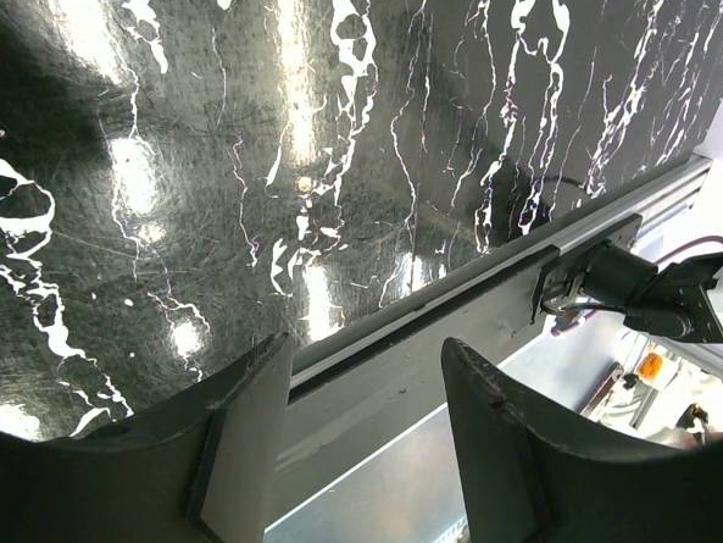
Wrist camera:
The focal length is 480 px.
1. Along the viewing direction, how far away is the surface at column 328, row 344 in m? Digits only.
0.321
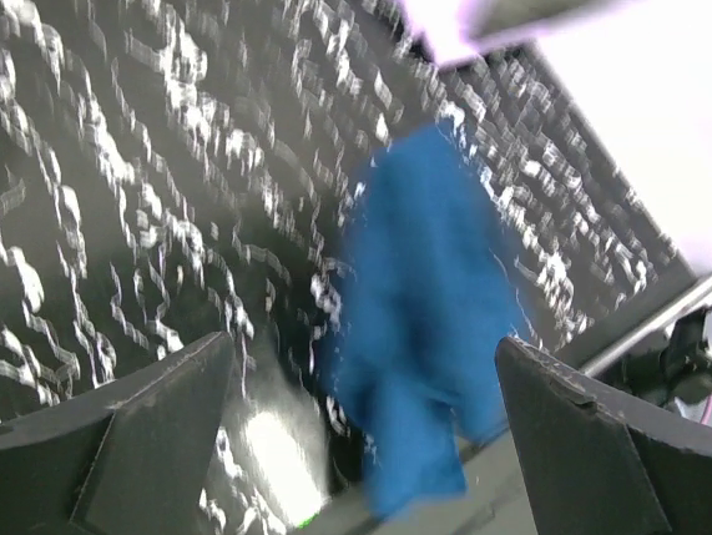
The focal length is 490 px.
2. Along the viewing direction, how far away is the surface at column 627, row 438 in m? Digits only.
0.074
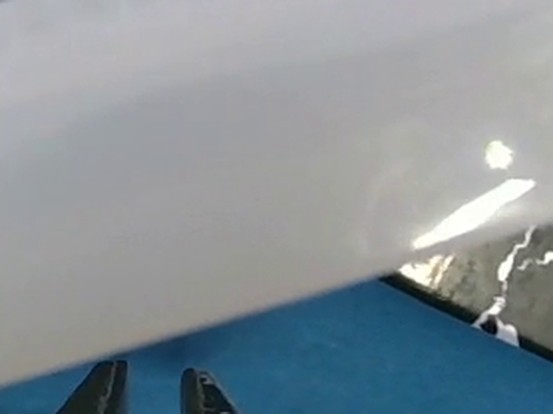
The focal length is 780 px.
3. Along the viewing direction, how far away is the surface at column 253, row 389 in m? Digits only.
0.165
